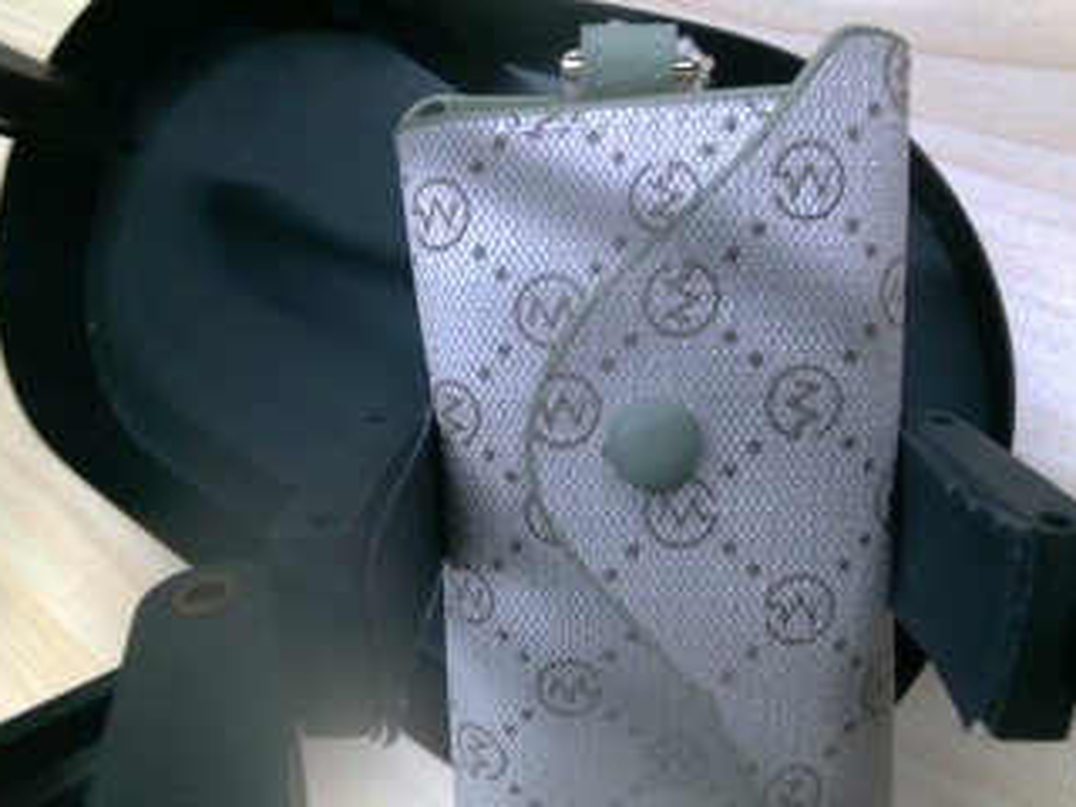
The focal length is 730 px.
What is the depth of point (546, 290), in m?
0.08
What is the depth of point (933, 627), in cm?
7.9
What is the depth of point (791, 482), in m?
0.08
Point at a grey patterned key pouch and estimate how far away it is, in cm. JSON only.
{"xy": [660, 233], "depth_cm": 7.4}
